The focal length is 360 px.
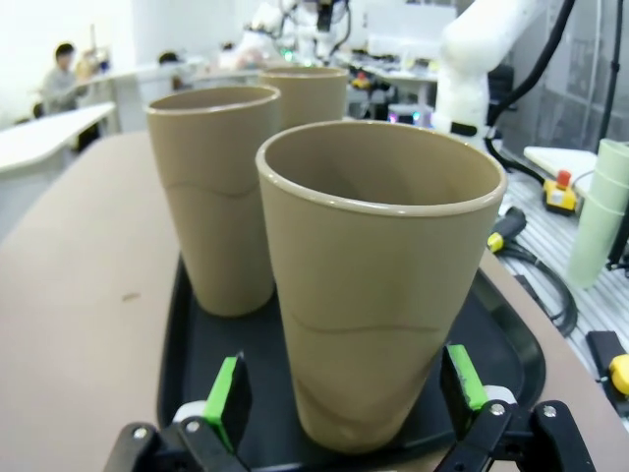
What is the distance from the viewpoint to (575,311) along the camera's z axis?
45.3cm

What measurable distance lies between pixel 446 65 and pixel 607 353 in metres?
0.581

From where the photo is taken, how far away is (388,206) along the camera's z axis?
8.6 centimetres

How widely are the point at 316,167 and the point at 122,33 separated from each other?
3778mm

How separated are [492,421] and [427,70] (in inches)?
89.09

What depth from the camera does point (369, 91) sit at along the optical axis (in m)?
1.955

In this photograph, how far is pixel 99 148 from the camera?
64.6 centimetres

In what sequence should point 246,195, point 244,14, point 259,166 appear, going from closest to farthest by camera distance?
point 259,166 < point 246,195 < point 244,14

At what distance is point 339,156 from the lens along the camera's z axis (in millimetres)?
158

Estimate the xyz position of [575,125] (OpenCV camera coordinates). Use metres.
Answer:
(2.327, -1.034, 2.474)

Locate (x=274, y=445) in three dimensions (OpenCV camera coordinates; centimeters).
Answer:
(-2.2, 11.6, 18.2)

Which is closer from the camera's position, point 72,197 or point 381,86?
point 72,197

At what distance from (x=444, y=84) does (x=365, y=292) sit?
2.223ft

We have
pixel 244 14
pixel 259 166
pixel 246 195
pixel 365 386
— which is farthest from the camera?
pixel 244 14

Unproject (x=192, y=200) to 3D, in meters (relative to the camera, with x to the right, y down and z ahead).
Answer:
(-0.072, -0.025, 0.206)

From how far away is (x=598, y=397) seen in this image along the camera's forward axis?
188 mm

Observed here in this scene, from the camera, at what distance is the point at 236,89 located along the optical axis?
0.801ft

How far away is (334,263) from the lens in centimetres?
9.8

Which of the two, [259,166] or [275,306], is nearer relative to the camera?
[259,166]

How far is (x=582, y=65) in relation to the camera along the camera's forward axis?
2163 mm

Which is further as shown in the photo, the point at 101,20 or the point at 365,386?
the point at 101,20

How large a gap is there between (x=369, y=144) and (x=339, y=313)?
83 millimetres

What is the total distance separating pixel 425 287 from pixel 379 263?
1.7cm
